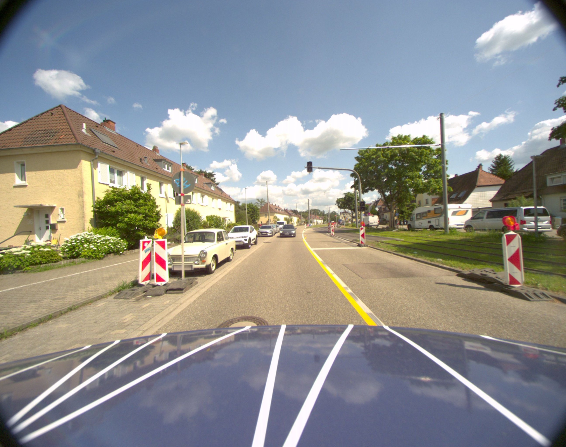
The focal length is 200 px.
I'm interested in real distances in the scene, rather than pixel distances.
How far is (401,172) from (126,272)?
28.2 meters

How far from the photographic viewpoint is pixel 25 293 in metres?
5.03

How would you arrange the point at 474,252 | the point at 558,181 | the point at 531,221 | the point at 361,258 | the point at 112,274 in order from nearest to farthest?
the point at 112,274
the point at 361,258
the point at 474,252
the point at 531,221
the point at 558,181

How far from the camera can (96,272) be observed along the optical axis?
23.5 feet

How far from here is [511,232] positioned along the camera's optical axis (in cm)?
1209

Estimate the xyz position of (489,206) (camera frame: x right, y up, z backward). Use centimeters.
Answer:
(3414, 322, -3310)

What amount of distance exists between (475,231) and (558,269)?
924 cm

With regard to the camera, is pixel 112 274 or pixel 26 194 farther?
pixel 26 194

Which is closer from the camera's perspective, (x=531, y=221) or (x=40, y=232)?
(x=40, y=232)

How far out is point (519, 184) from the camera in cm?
2613

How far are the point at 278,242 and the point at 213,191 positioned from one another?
17.4 metres

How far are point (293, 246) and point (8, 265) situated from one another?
13001 millimetres

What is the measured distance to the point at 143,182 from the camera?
53.0 ft

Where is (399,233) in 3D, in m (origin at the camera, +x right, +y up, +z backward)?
(13.11, -0.89, -22.66)

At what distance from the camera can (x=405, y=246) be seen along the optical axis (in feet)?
42.1

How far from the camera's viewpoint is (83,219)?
37.5 ft

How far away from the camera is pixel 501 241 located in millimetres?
11890

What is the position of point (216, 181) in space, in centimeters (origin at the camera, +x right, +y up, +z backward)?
(-1427, 944, -4210)

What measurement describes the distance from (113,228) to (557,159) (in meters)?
45.4

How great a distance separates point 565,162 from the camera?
2270 cm

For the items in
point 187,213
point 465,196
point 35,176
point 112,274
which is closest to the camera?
point 112,274

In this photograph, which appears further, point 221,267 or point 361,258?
point 361,258

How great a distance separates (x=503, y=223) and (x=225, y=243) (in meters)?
18.8
